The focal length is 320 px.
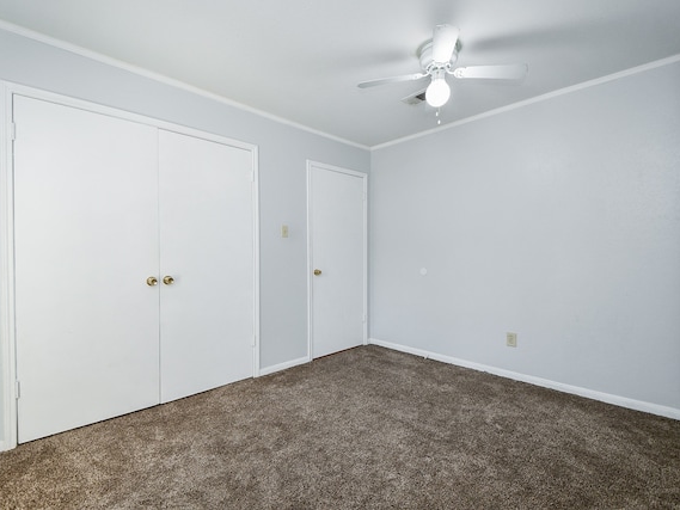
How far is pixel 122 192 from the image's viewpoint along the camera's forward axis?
2.25m

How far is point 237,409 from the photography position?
2.37 m

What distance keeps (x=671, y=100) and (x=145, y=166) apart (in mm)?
3688

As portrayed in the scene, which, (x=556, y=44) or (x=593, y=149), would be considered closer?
(x=556, y=44)

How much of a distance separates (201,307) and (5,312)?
1117mm

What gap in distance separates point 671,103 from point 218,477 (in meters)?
3.64

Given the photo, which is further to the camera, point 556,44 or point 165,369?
point 165,369

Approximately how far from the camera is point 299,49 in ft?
6.72

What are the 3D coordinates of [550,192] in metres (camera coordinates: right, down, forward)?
(1.75, -0.52, 2.66)

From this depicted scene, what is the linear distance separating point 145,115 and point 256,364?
7.26 feet

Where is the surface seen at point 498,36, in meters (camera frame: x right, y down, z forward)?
(0.95, -1.31, 1.91)

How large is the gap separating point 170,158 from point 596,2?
2811 millimetres

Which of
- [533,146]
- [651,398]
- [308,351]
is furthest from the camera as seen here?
[308,351]

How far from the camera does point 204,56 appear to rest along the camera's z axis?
2129 millimetres

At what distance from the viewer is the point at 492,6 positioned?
167 cm

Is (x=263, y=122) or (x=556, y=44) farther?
(x=263, y=122)

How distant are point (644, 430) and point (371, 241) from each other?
2.82 meters

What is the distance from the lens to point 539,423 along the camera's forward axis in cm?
214

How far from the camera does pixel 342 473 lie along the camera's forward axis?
1675 mm

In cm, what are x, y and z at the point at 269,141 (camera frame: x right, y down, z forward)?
(-67, -107, 304)

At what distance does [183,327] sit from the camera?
2.54m

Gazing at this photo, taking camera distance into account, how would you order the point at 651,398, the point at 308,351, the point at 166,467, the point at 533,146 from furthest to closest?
the point at 308,351 → the point at 533,146 → the point at 651,398 → the point at 166,467

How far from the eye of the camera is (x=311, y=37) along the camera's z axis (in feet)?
6.34
